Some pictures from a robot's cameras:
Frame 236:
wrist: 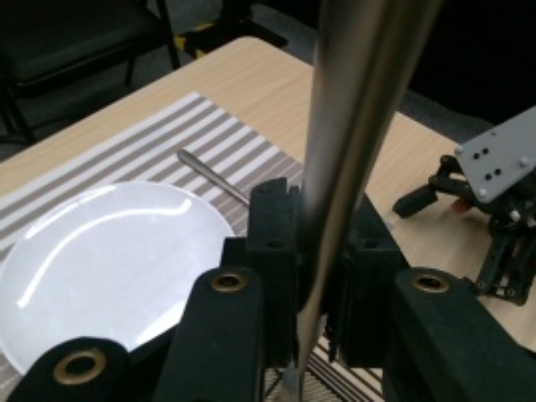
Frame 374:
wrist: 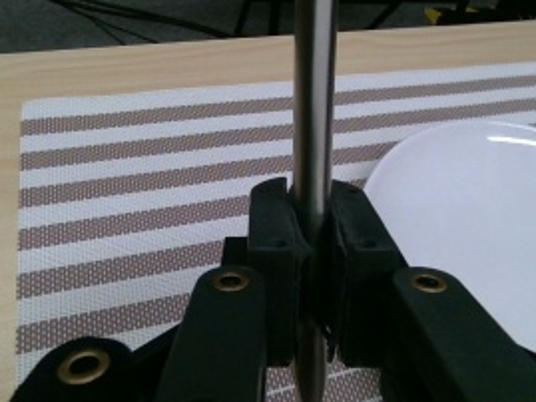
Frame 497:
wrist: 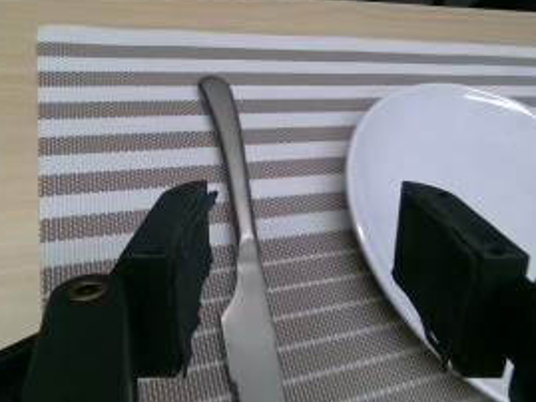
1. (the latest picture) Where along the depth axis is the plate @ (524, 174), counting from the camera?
10.4 inches
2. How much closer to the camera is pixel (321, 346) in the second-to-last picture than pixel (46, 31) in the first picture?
35.6 inches
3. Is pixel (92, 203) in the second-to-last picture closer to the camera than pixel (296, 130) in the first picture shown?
yes
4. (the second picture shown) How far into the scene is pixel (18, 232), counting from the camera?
7.6 inches
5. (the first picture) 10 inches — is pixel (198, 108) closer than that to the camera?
no
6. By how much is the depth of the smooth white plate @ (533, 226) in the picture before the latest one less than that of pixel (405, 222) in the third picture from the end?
7.8 inches
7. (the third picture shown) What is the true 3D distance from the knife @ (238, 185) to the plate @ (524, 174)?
7.1 inches
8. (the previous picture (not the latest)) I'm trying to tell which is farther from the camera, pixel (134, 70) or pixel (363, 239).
pixel (134, 70)
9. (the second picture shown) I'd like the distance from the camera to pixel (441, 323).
2.5 inches
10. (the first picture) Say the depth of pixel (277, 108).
20.8 inches
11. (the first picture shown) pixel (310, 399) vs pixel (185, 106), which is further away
pixel (185, 106)
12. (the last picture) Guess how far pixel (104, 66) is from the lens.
9.4 inches
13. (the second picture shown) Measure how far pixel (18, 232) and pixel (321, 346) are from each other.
6.2 inches
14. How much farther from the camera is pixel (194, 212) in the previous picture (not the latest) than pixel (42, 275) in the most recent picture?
1.5 inches
